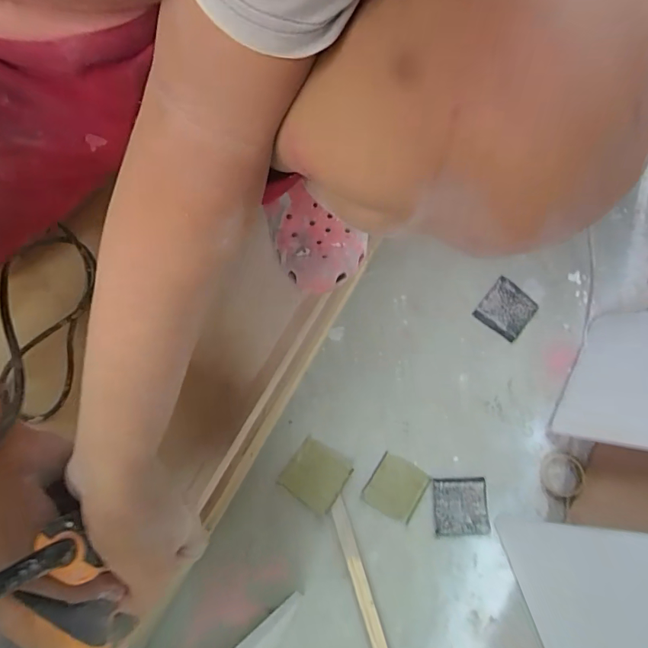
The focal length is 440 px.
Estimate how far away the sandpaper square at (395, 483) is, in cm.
92.6
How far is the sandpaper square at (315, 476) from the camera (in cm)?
91.1
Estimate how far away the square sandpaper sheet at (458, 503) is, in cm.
91.1
